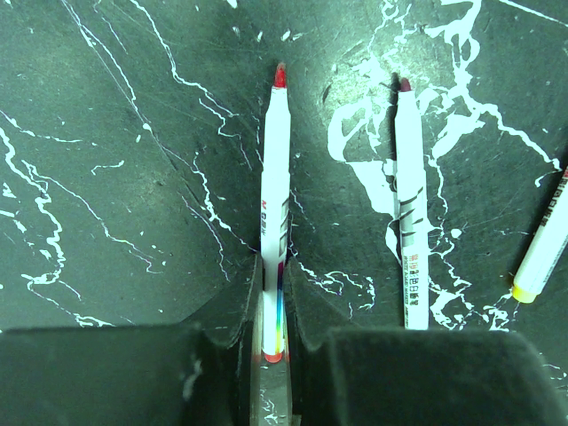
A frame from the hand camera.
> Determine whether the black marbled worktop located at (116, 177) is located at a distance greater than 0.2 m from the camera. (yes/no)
no
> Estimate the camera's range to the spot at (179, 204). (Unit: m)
0.133 m
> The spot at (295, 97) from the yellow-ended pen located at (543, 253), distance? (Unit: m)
0.120 m
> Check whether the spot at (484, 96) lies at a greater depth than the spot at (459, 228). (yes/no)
no
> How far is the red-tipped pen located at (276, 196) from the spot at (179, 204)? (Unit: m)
0.038 m
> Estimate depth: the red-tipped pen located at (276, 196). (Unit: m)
0.124 m
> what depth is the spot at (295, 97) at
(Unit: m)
0.113 m
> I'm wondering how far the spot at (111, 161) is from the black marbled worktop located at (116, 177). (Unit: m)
0.007 m
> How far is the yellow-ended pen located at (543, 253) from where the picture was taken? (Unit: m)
0.141 m
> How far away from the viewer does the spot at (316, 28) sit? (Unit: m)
0.103 m
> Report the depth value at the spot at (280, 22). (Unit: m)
0.102 m
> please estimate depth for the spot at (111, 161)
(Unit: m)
0.123 m
